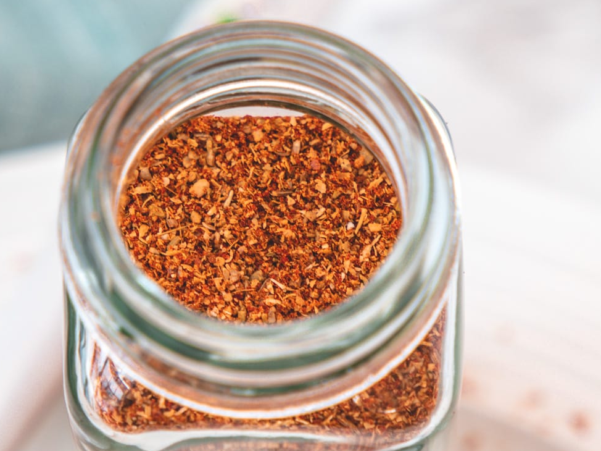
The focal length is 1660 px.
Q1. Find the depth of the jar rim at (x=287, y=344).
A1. 18.4 cm

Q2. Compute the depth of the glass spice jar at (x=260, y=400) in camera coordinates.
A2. 18.9 cm

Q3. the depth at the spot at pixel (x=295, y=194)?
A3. 20.9 cm

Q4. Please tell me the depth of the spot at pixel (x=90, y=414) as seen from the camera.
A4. 20.8 cm

